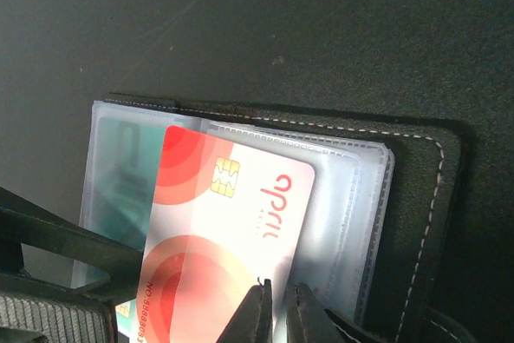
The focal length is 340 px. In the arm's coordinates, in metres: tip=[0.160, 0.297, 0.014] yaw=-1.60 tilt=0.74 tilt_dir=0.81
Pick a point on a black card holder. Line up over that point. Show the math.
Black card holder: at (420, 209)
Where the gripper would land: (280, 302)
Error right in the image ≈ 0.037 m
Error up in the image ≈ 0.027 m
Image right, in the arm's axes = (cos(yaw), sin(yaw)) = (cos(-1.60), sin(-1.60)) = (-0.029, -1.000)
Image up, in the arm's axes = (-sin(yaw), cos(yaw)) = (1.000, -0.029)
Move = error right × image right + error up × image up = 0.037 × (-0.029, -1.000) + 0.027 × (1.000, -0.029) = (0.026, -0.038) m
New position = tip + move = (0.160, 0.297) + (0.026, -0.038) = (0.186, 0.259) m
Length of the move = √(0.026² + (-0.038)²) = 0.046 m
Lined up before moving (within 0.02 m)? 0.046 ≥ 0.02, so no
